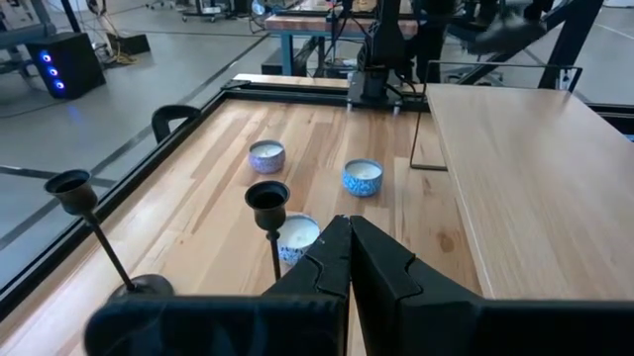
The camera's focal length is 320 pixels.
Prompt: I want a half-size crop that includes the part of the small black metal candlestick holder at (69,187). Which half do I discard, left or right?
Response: right

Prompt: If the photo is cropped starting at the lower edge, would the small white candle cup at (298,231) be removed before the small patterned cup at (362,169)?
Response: yes

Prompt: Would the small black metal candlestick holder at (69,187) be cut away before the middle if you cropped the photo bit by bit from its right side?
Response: no

